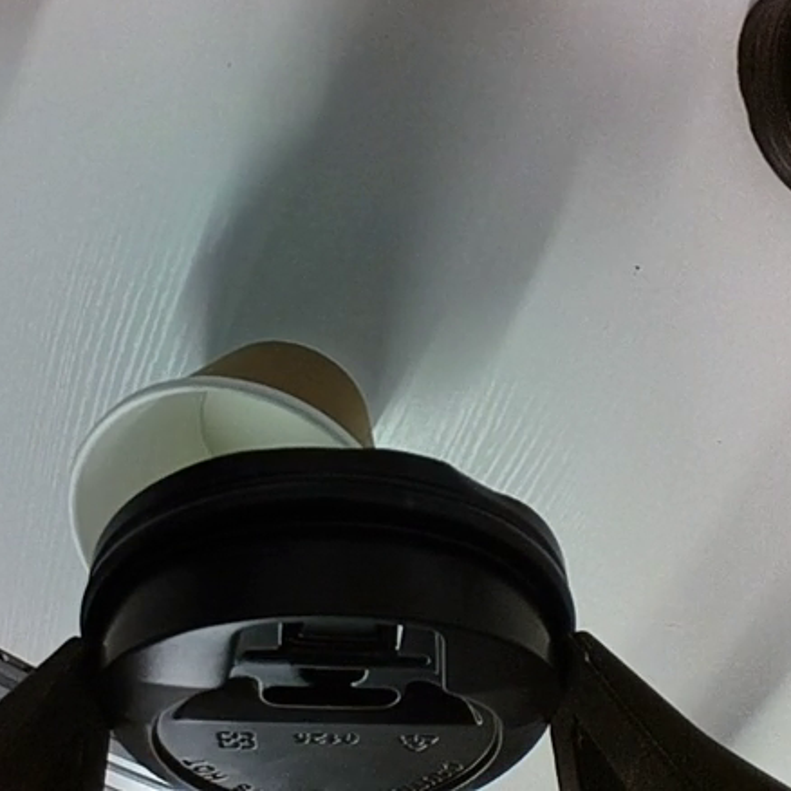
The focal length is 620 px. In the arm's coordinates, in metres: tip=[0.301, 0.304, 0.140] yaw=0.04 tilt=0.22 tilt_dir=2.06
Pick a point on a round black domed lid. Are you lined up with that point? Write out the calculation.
Round black domed lid: at (329, 620)
Where the gripper would land: (329, 675)
Error right in the image: about 0.002 m
Error up in the image: about 0.026 m
Image right, in the arm's axes = (cos(yaw), sin(yaw)) = (cos(0.04), sin(0.04)) = (0.999, 0.040)
Image up, in the arm's axes = (-sin(yaw), cos(yaw)) = (-0.040, 0.999)
Move = error right * image right + error up * image up = 0.002 * (0.999, 0.040) + 0.026 * (-0.040, 0.999) = (0.001, 0.026) m
Target = tip + move = (0.301, 0.304) + (0.001, 0.026) = (0.302, 0.330) m
Length of the move = sqrt(0.001^2 + 0.026^2) = 0.026 m
Lined up (within 0.02 m)? 0.026 >= 0.02, so no
